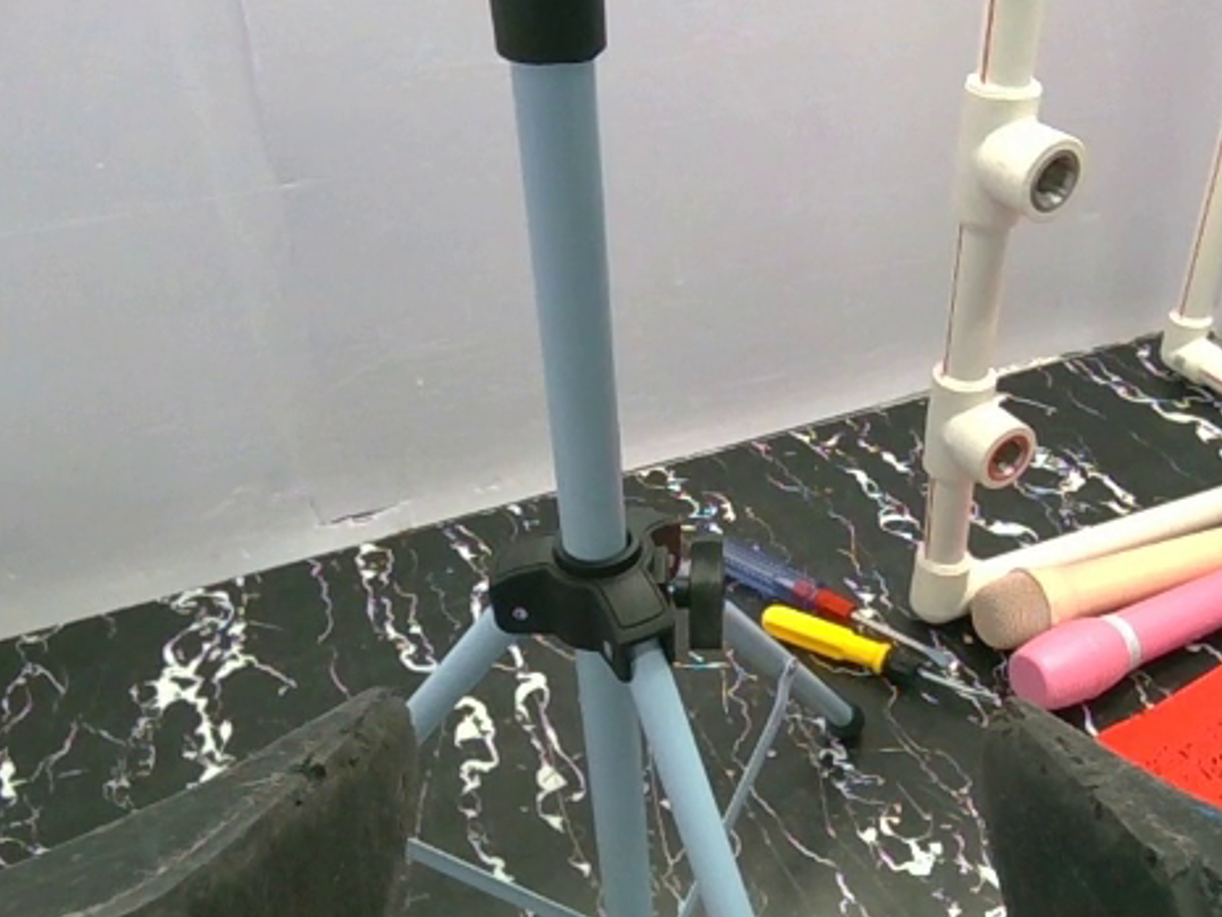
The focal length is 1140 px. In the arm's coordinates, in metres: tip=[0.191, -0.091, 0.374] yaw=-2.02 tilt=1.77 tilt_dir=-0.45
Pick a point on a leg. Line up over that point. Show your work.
Leg: at (666, 726)
Where the gripper would land: below the image
Gap right in the image ≈ -0.009 m
Gap up in the image ≈ 0.127 m
Image right, in the arm's axes = (cos(yaw), sin(yaw)) = (cos(-2.02), sin(-2.02)) = (-0.434, -0.901)
Image up, in the arm's axes = (-sin(yaw), cos(yaw)) = (0.901, -0.434)
Move = gap right × image right + gap up × image up = -0.009 × (-0.434, -0.901) + 0.127 × (0.901, -0.434) = (0.118, -0.047) m
Target = tip + move = (0.191, -0.091) + (0.118, -0.047) = (0.309, -0.138) m
Length of the move = √(0.118² + (-0.047)²) = 0.127 m
Lined up before moving (within 0.02 m)? 0.127 ≥ 0.02, so no
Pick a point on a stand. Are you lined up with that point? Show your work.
Stand: at (589, 592)
Where the gripper would land: below the image
Gap right in the image ≈ -0.031 m
Gap up in the image ≈ 0.146 m
Image right, in the arm's axes = (cos(yaw), sin(yaw)) = (cos(-2.02), sin(-2.02)) = (-0.434, -0.901)
Image up, in the arm's axes = (-sin(yaw), cos(yaw)) = (0.901, -0.434)
Move = gap right × image right + gap up × image up = -0.031 × (-0.434, -0.901) + 0.146 × (0.901, -0.434) = (0.145, -0.035) m
Target = tip + move = (0.191, -0.091) + (0.145, -0.035) = (0.336, -0.126) m
Length of the move = √(0.145² + (-0.035)²) = 0.149 m
Lined up (within 0.02 m)? 0.149 ≥ 0.02, so no
